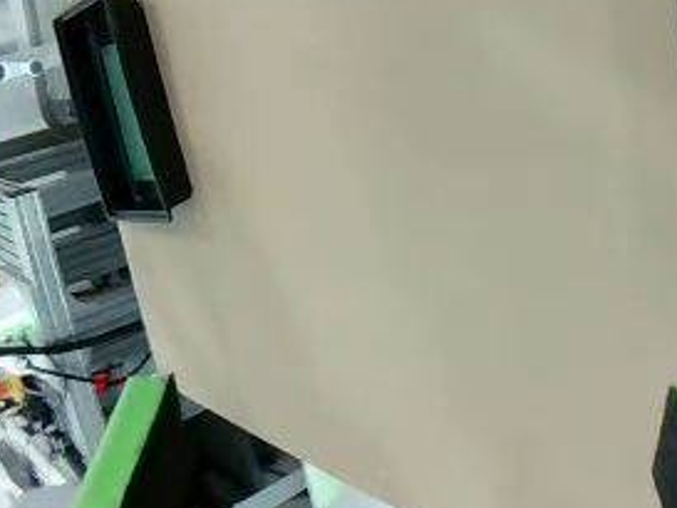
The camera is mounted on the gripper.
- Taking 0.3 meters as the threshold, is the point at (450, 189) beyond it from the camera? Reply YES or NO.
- YES.
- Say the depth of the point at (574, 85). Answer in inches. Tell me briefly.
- The estimated depth of the point at (574, 85) from the camera is 14.4 inches.
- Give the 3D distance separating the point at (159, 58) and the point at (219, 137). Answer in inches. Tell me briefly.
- Taking depth into account, the point at (159, 58) and the point at (219, 137) are 3.6 inches apart.
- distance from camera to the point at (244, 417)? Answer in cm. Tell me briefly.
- The estimated depth of the point at (244, 417) from the camera is 75.9 centimeters.
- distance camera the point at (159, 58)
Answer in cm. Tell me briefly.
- From where the picture was taken, the point at (159, 58) is about 66.2 centimeters away.
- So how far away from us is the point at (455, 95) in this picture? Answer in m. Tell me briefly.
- From the lens, the point at (455, 95) is about 0.426 meters away.
